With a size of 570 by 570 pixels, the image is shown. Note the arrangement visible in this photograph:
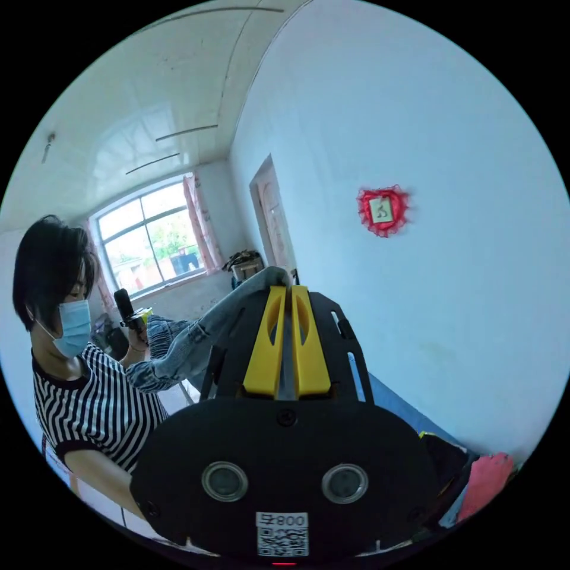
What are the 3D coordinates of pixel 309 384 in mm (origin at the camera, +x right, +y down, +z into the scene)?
(10, 38, 61)

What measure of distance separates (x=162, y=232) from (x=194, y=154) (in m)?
1.717

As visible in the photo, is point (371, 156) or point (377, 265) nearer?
point (371, 156)

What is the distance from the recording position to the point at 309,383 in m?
0.061

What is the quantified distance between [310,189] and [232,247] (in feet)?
8.543

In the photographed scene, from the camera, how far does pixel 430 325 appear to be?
1.887 ft

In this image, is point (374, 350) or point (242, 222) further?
point (242, 222)

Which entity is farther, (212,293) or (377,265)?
(212,293)

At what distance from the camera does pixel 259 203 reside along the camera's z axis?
2323mm

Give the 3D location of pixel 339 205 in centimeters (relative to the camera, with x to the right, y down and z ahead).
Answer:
(31.2, -49.8, 86.7)

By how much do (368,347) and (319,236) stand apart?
0.857 metres

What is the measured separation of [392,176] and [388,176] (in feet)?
0.058

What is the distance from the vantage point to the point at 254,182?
2.121 meters

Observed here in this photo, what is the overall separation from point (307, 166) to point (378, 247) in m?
0.749

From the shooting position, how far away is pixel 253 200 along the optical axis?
90.26 inches

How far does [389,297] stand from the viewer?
30.22 inches

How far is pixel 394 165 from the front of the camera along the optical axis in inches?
18.88

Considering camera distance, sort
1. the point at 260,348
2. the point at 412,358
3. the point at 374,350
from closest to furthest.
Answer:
the point at 260,348
the point at 412,358
the point at 374,350

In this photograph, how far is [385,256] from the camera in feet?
2.348

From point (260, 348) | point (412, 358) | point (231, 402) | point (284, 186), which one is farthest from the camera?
point (284, 186)

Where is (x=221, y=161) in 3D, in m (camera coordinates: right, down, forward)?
(-1.358, -2.717, 2.689)

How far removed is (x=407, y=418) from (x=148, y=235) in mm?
4635

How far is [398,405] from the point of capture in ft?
2.535
